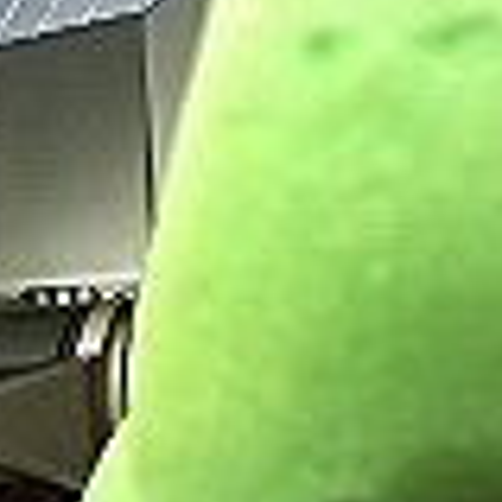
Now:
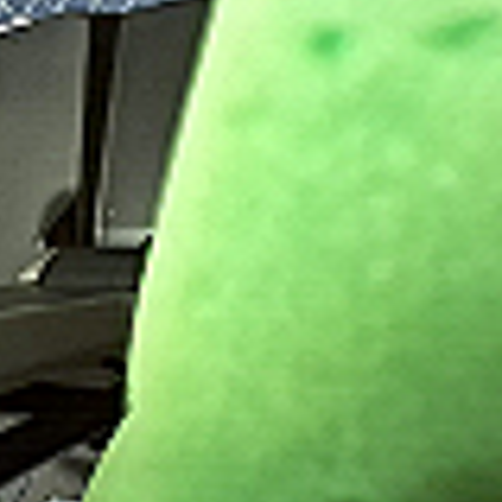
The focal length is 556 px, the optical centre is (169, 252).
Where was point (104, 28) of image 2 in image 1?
out of view
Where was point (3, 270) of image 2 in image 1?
out of view
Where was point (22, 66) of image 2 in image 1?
out of view
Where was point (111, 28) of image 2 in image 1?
out of view
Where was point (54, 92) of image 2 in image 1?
out of view
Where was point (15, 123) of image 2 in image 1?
out of view
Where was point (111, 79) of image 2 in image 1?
out of view
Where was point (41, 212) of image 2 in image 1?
out of view
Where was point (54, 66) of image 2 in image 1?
out of view
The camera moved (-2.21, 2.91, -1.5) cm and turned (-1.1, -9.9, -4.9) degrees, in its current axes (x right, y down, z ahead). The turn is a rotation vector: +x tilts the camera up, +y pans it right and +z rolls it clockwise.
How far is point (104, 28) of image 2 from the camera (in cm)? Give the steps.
In image 1: out of view, so can't triangulate
Depth ≈ 55.2 cm
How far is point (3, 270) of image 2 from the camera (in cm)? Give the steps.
In image 1: out of view, so can't triangulate
Depth ≈ 54.5 cm
